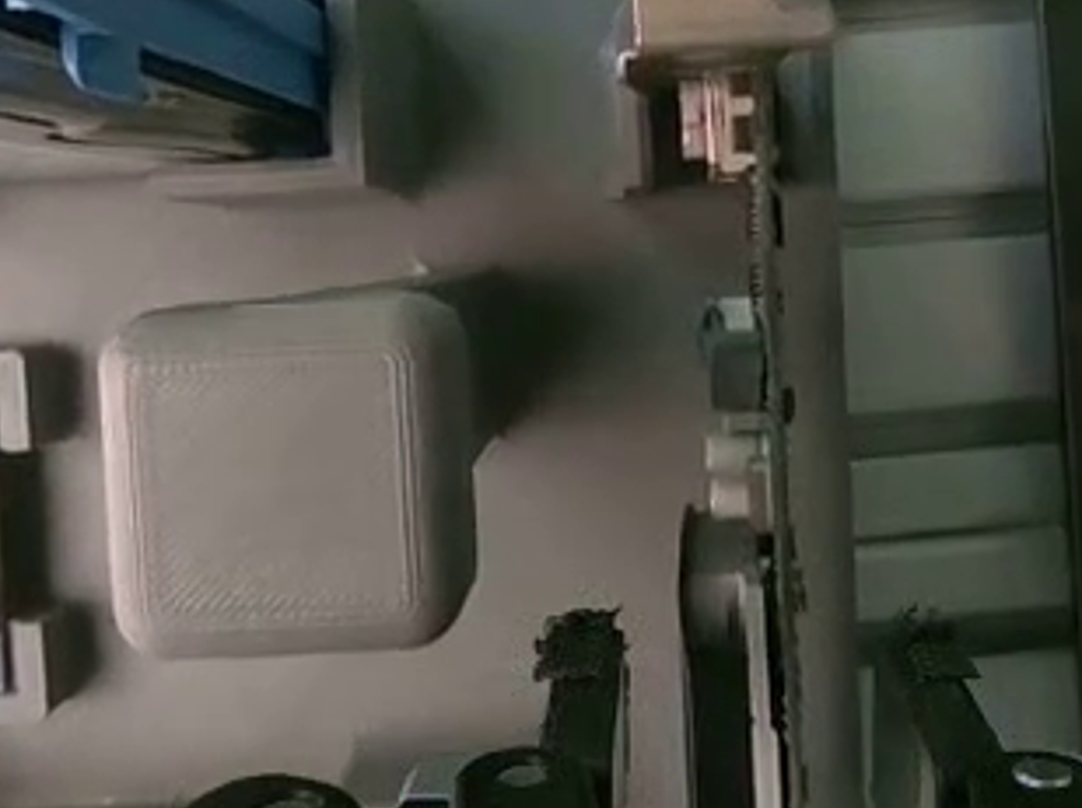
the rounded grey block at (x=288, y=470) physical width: 1.2 inches
